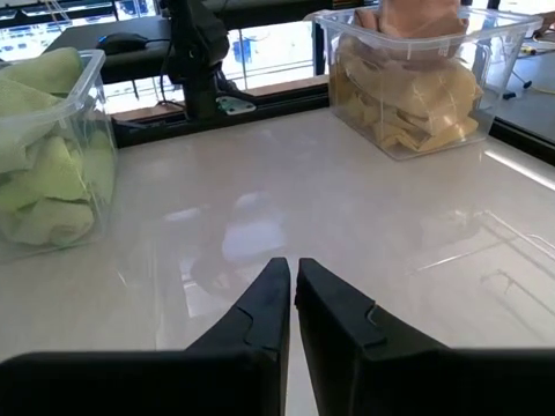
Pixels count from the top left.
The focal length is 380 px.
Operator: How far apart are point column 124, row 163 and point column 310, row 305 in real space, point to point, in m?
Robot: I get 0.51 m.
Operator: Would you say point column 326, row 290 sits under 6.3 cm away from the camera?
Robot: no
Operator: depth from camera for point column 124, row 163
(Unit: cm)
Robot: Close to 54 cm.
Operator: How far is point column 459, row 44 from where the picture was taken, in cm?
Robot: That's 41 cm.
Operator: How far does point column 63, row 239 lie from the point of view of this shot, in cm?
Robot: 37 cm.
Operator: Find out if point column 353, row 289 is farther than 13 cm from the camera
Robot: no
